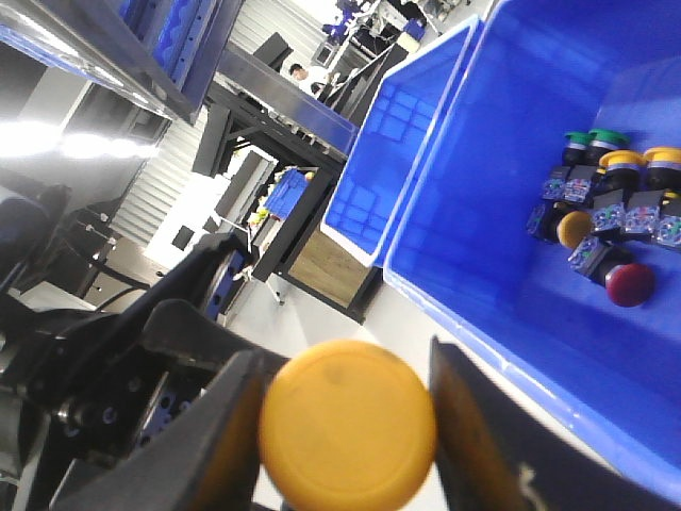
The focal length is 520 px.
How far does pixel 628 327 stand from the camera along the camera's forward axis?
42.1 centimetres

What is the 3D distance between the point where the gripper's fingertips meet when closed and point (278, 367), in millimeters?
62

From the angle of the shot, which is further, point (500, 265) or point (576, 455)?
point (500, 265)

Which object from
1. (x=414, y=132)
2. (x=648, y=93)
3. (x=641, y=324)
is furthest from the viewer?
(x=414, y=132)

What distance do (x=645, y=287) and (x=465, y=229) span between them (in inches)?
7.86

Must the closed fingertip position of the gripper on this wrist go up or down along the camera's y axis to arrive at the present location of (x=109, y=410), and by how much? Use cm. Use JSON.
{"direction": "down", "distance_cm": 2.4}

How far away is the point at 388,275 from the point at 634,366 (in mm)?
222

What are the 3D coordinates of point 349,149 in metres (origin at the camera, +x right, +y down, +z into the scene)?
(0.010, -0.181, 0.995)

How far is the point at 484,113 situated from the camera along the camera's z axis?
56.6 centimetres

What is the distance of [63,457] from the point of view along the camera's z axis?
0.549 feet

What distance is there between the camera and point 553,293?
0.517 meters

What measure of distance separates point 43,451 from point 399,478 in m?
0.126

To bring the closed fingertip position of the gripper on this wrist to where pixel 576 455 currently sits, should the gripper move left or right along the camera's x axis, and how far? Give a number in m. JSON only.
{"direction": "right", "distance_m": 0.031}

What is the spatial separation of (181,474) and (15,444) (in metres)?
0.124

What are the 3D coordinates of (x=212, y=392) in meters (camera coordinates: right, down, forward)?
(-0.024, 0.027, 0.094)

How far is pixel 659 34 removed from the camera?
1.615 ft

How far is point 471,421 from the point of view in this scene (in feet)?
0.281

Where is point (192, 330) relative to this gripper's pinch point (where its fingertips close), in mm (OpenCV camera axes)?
(-56, -1, 72)

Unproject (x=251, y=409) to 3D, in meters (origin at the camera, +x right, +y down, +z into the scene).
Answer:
(-0.017, 0.031, 0.098)

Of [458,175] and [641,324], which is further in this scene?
[458,175]

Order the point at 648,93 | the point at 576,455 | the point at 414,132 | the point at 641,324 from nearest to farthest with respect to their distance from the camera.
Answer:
the point at 576,455
the point at 641,324
the point at 648,93
the point at 414,132

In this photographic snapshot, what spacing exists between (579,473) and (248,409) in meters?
0.056

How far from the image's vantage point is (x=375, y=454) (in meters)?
0.092

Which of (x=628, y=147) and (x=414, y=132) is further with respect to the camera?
(x=414, y=132)

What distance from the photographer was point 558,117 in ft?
1.899

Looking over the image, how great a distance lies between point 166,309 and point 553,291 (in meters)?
0.424

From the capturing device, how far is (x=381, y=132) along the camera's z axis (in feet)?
3.119
